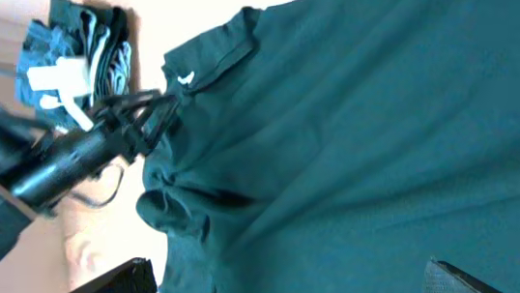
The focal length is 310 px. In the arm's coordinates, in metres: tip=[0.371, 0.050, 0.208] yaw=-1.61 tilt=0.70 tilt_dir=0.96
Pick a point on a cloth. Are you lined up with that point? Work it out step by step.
Cloth: pixel (381, 144)
Where the gripper would land if lowered vertically: (436, 186)
Gap right in the image ≈ -0.049 m
Gap up in the image ≈ 0.036 m
Image right, in the arm's axes = (cos(yaw), sin(yaw)) = (cos(-1.61), sin(-1.61)) = (-0.039, -0.999)
Image up, in the arm's axes = (-sin(yaw), cos(yaw)) = (0.999, -0.039)
Move = gap right × image right + gap up × image up = -0.049 × (-0.039, -0.999) + 0.036 × (0.999, -0.039) = (0.038, 0.048) m
New position = tip + move = (0.371, 0.050) + (0.038, 0.048) = (0.409, 0.098) m
Distance to move = √(0.038² + 0.048²) = 0.061 m
Lined up (within 0.02 m)? 0.061 ≥ 0.02, so no
